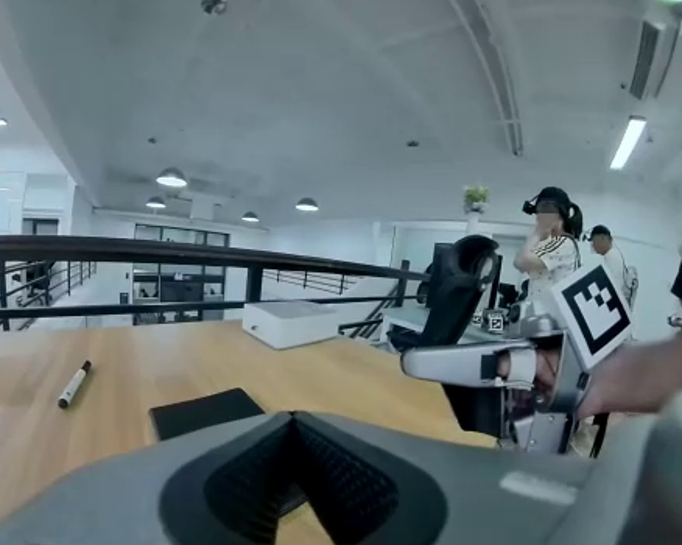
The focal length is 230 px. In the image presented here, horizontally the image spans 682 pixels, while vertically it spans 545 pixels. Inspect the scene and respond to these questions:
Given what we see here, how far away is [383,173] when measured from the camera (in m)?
5.292

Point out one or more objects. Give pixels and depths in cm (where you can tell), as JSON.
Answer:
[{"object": "notebook", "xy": [204, 413], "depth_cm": 25.2}, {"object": "marker", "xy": [73, 385]}, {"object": "box", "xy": [290, 321], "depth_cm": 59.6}]

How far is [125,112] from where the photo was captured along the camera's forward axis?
249.9 cm

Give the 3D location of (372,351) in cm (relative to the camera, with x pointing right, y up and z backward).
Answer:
(10.1, -23.4, -69.0)

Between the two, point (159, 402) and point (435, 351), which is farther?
point (159, 402)

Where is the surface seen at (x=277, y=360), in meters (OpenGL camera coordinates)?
(-0.144, -0.208, -0.512)

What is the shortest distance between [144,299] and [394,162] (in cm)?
761.2

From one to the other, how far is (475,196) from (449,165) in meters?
3.658

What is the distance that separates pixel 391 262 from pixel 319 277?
1.932 meters

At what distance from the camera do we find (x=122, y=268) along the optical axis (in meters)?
4.837

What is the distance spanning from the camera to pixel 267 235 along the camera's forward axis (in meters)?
7.378

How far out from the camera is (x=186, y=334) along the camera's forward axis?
0.550m

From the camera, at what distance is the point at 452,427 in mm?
348

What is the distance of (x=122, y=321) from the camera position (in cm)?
444.5

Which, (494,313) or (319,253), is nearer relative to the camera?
(494,313)

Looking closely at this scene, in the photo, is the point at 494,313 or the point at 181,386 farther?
the point at 494,313

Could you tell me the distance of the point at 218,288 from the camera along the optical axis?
7.452 metres

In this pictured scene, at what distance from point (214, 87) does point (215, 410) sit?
13.610ft
